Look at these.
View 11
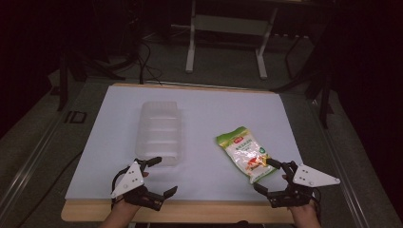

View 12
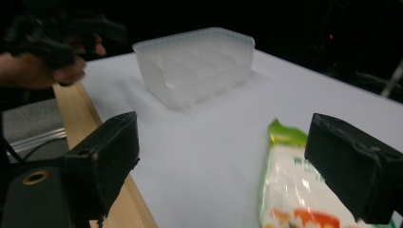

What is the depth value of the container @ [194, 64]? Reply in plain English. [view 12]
The camera is separated from the container @ [194, 64] by 445 millimetres.
